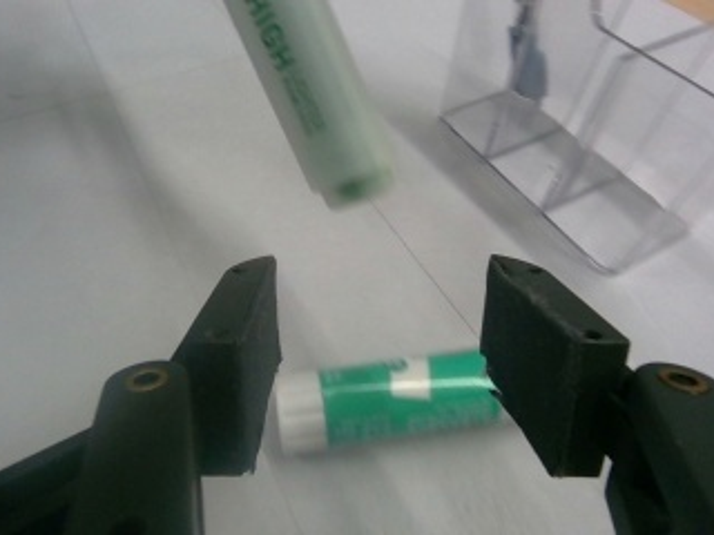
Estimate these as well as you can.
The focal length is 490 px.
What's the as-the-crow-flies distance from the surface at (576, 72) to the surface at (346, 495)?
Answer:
17.1cm
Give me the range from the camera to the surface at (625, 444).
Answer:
6.9cm
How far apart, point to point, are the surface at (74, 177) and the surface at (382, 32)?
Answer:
21.4cm
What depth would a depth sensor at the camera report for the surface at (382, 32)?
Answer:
32.6cm
